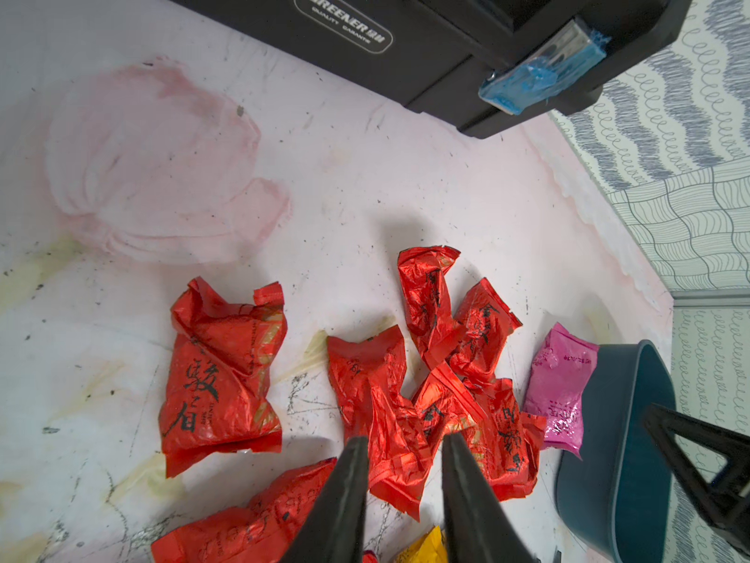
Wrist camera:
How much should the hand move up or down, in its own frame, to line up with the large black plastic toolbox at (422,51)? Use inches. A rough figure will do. Up 5 in.
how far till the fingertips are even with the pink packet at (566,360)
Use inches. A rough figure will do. Roughly 8 in.
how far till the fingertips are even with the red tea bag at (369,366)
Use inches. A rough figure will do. Roughly 4 in.
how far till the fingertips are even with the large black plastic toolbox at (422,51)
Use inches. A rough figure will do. Roughly 7 in.
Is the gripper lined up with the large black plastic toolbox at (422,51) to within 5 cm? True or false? False.
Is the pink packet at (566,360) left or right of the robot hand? Right.
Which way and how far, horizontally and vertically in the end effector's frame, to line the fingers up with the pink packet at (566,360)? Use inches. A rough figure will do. Right 7 in / down 6 in.
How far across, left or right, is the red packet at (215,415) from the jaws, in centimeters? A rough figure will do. Left 9 cm.
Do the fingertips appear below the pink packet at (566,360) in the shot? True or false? True.
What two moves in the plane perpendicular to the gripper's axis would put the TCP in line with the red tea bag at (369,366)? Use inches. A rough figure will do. Left 1 in / down 2 in.
